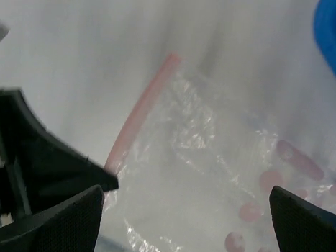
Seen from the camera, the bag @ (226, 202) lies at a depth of 45.8 centimeters.
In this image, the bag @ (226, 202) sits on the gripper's right.
